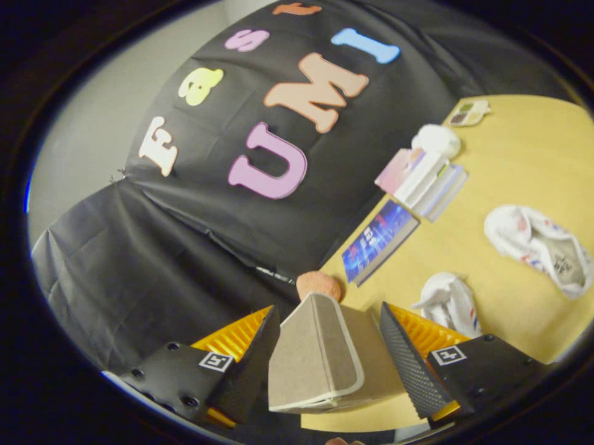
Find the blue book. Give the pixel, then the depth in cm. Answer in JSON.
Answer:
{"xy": [380, 240], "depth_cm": 53.5}

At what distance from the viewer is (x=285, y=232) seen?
98.8 centimetres

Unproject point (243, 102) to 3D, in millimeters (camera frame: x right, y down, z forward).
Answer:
(-264, -608, 733)

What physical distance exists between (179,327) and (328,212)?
32.98 inches

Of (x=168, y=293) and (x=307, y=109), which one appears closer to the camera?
(x=168, y=293)

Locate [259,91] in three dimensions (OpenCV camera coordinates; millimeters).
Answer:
(-194, -655, 702)

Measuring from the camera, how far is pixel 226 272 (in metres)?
0.89

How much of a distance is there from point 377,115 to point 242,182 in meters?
0.68

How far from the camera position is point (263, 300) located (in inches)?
34.62

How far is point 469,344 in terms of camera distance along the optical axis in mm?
50

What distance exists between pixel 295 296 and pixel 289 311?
0.396 feet

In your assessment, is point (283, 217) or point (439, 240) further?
point (283, 217)

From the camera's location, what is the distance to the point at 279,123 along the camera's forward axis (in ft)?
2.51

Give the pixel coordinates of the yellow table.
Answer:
(536, 154)

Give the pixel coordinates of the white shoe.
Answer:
[539,247]

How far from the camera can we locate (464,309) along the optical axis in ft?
0.59

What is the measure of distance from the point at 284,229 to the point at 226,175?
0.41 metres

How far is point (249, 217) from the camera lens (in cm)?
98.5

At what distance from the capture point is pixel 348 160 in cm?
80.0
